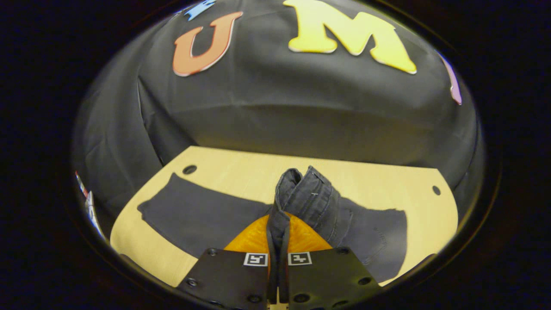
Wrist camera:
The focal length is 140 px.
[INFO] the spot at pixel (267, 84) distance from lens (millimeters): 312
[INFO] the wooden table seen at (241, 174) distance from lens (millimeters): 376
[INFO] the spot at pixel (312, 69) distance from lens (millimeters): 264
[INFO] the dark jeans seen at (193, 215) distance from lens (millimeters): 235
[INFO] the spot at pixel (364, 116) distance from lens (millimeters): 299
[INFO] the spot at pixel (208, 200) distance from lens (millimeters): 275
